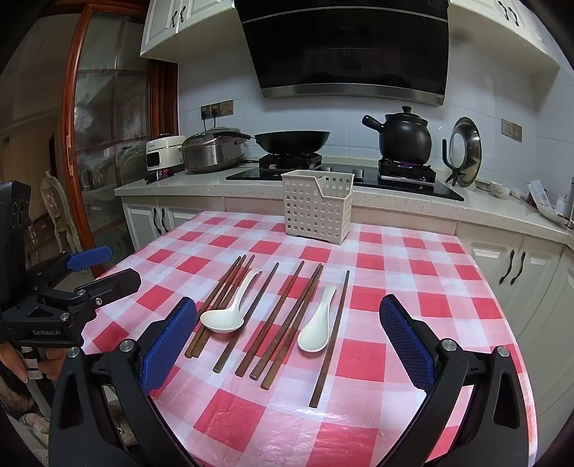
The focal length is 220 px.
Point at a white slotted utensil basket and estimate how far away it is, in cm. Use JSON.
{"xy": [318, 200], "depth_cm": 46.5}
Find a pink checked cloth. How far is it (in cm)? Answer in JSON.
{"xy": [230, 422], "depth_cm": 15.4}
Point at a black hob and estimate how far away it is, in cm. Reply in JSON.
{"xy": [371, 180], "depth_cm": 64.8}
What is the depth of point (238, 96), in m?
1.097
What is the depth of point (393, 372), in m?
0.196
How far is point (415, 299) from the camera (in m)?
0.304
